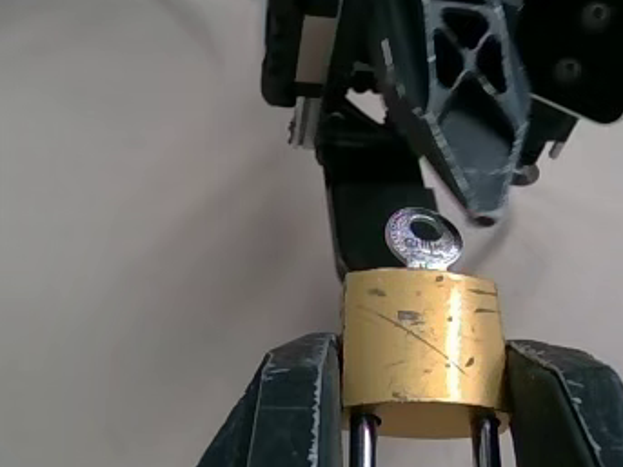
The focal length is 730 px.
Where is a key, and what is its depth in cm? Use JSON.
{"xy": [418, 235], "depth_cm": 14.6}
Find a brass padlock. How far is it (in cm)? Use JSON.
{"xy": [422, 366], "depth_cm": 9.9}
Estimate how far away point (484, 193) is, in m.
0.115
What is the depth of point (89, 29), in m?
0.267
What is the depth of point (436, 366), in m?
0.099
